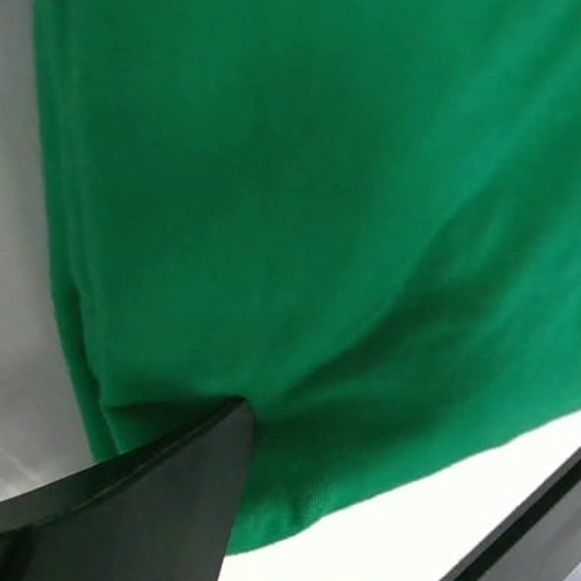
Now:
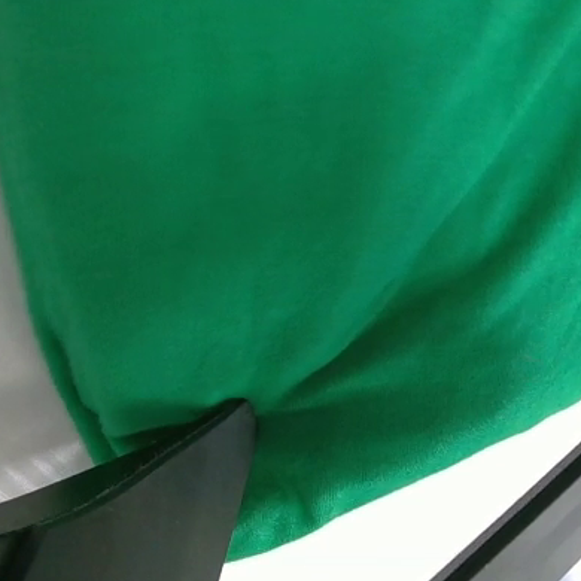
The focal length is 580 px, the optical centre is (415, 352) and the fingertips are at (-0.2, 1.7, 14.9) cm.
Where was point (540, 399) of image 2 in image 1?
[519, 415]
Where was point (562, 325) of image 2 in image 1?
[543, 346]
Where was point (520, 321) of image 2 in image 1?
[507, 337]
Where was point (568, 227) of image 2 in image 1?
[553, 252]
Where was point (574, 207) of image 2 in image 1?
[559, 234]
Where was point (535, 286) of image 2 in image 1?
[521, 305]
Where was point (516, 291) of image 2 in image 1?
[504, 307]
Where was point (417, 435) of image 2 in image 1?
[407, 442]
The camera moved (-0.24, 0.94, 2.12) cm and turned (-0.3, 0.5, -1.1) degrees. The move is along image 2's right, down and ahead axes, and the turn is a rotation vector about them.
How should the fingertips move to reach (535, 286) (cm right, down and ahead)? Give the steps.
In image 1: (521, 305)
Lens distortion: small
Corrected for the turn = (521, 305) rotated by (0.3, -0.5, 1.1) degrees = (517, 304)
Disparity in x = 517 - 535 = -18 px
Pixels from centre = 517 - 415 = 102 px
Depth = (focal length · move right - pixels from centre · move ahead) / disparity = (580 · (-0.24) - 102 · 2.12) / (-18) = (-139.2 - 216.24) / (-18) = -355.44 / (-18) = 19.7 cm
Right of the camera = (x - centre x) · depth / focal length = (535 - 415) · 19.7 / 580 = 4.1 cm
Down from the camera = (y - centre y) · depth / focal length = (286 - 352) · 19.7 / 580 = -2.2 cm
From the fingertips = (right, down, depth) - fingertips = (4.1, -2.2, 19.7) - (-0.2, 1.7, 14.9) = (4.3, -3.9, 4.8) cm
If I closed now, would that point be between the fingertips? no
